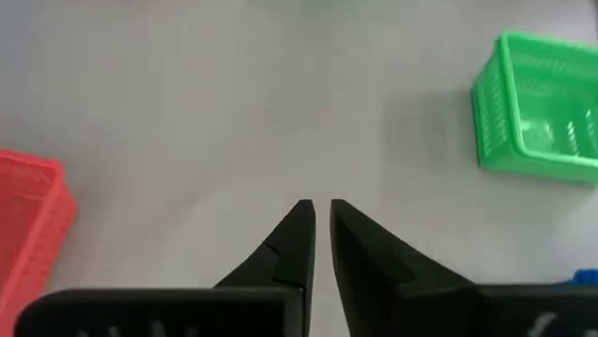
Operator: I'm trying to figure out if the surface at (591, 107) or the surface at (210, 167) is closer to the camera. Which?
Robot: The surface at (210, 167)
Operator: Depth to the surface at (242, 81), please. Round it.
Robot: About 12 inches
Operator: Estimate the camera's range to the surface at (497, 93). Round it.
Robot: About 11 inches
Operator: I want to know how far the surface at (3, 276) is from the camera. Round it.
Robot: About 9 inches
Operator: What is the distance between the camera and the surface at (262, 137)? Round it.
Robot: About 11 inches
Operator: How distant is the surface at (497, 93) from the surface at (391, 320)? Round it.
Robot: About 11 inches
Operator: What is the Euclidean distance between the surface at (262, 137) and the surface at (591, 107)? Round it.
Robot: About 12 inches
